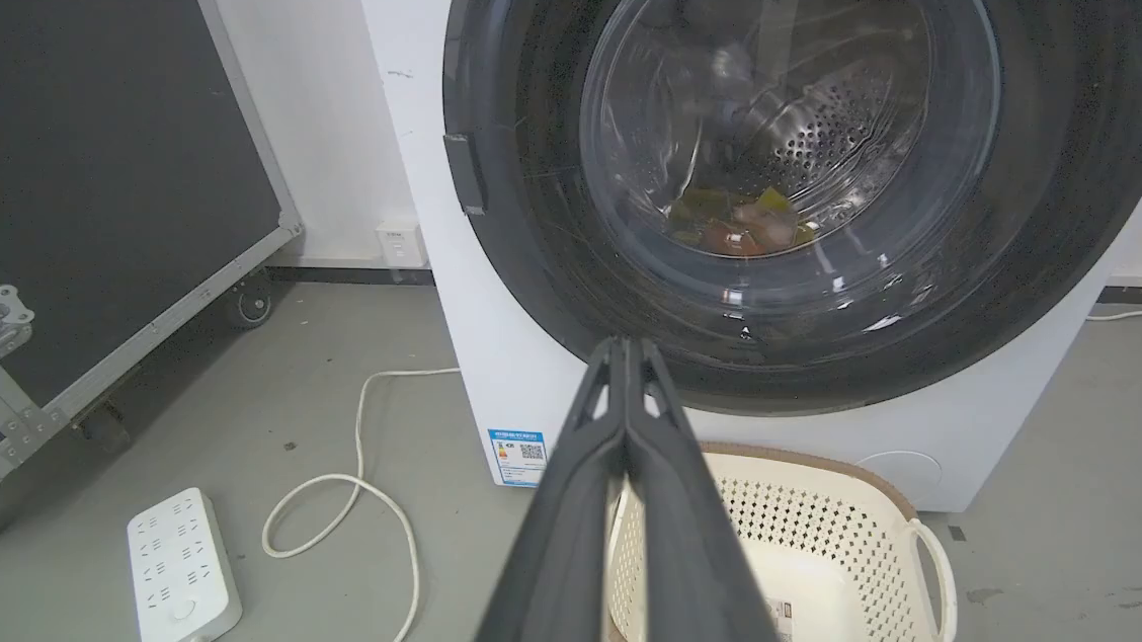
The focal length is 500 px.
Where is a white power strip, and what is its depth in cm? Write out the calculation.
Position in the image: (187, 600)
Edges: (135, 593), (229, 566)
Apparent span = sqrt((229 - 135)^2 + (593 - 566)^2) = 98 px
Physical span: about 11.1 cm
Depth = focal length * physical span / apparent span = 500 * 11.1 / 98 = 56.6 cm
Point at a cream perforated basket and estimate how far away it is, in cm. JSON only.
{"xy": [831, 533], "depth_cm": 57.4}
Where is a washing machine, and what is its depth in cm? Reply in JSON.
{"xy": [795, 170], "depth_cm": 42.3}
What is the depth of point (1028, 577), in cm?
57.3
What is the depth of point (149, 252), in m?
0.773
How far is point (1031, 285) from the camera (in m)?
0.370
